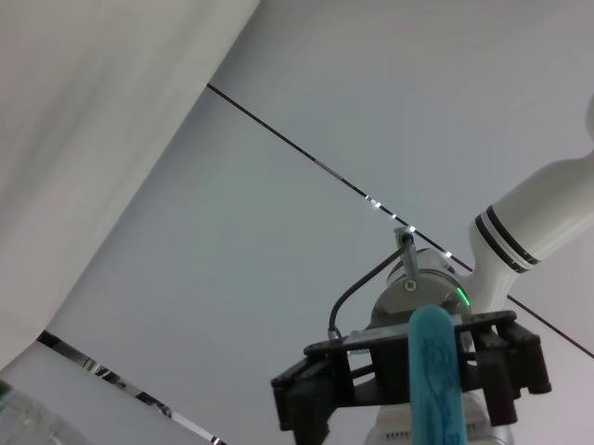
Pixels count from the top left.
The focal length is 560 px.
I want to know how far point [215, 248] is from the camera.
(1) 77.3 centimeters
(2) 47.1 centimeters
1
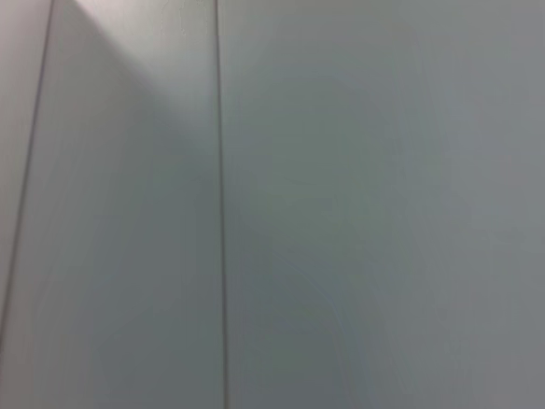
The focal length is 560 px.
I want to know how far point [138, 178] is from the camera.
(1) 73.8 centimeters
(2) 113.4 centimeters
1
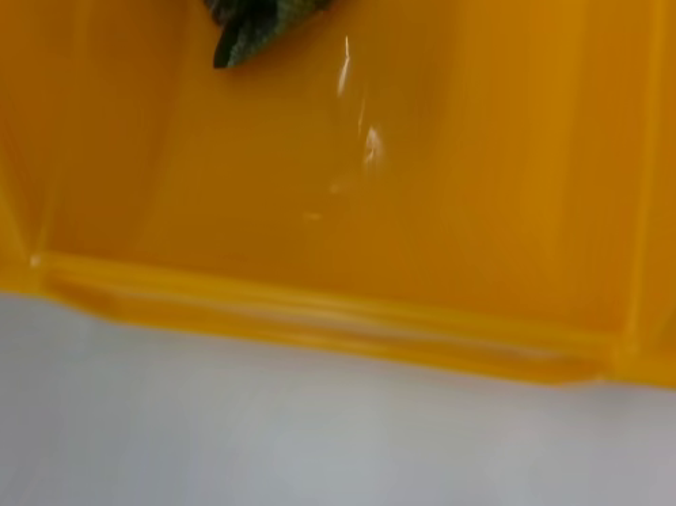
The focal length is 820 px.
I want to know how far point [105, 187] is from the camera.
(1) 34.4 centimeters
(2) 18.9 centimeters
2
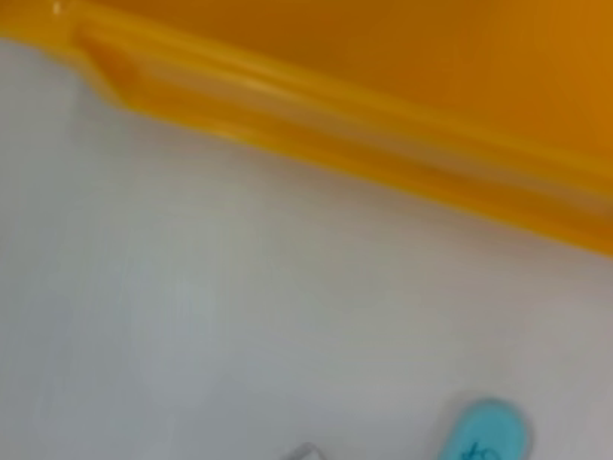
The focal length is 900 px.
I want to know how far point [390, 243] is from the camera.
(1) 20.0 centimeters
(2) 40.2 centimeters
1
